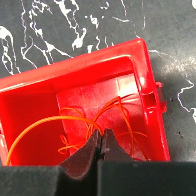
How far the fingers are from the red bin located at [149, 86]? 5.8 centimeters.
